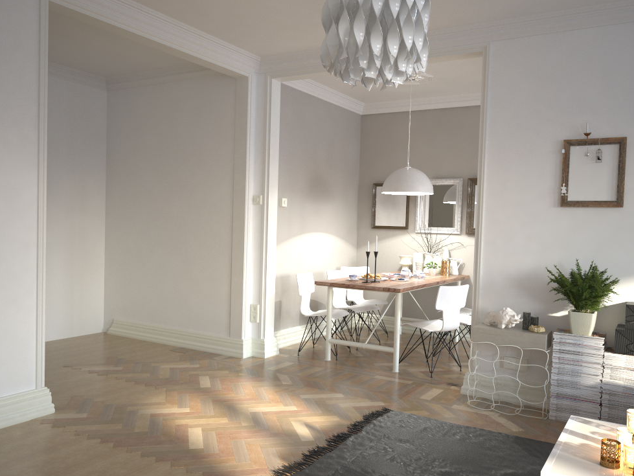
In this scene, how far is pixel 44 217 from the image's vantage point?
11.9 feet

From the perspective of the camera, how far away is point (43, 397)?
3.63m

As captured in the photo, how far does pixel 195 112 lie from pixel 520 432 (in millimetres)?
4073

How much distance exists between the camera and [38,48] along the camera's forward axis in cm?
357

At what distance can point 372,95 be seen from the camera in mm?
6685

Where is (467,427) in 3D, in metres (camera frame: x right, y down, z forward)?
(0.96, 1.21, 3.63)

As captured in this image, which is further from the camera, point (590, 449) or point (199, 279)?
point (199, 279)

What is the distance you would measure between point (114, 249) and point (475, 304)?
396 centimetres

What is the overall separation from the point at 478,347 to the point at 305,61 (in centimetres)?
284

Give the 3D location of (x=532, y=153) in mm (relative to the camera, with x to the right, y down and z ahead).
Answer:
(1558, -608, 4161)

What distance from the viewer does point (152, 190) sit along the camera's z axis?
6002mm

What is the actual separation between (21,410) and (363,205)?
184 inches

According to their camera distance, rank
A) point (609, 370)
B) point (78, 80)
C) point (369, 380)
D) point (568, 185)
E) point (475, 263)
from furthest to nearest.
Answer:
point (78, 80) > point (369, 380) > point (475, 263) > point (568, 185) > point (609, 370)

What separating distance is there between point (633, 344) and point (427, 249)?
10.9ft

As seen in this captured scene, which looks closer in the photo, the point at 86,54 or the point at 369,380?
the point at 369,380

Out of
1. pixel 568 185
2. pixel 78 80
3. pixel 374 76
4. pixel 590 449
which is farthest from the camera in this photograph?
pixel 78 80

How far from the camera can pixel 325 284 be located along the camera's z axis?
5.23 m

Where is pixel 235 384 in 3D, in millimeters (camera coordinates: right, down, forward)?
(-638, 1144, 4464)

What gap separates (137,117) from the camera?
241 inches

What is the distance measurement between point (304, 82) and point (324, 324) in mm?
2690

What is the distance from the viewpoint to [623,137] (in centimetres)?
384

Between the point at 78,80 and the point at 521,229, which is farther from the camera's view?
the point at 78,80

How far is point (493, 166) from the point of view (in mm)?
4306
